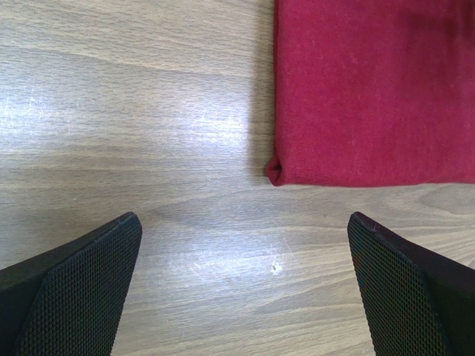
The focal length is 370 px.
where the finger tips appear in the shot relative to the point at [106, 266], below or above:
above
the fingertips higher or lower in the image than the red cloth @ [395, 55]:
lower
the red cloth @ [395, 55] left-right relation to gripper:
right
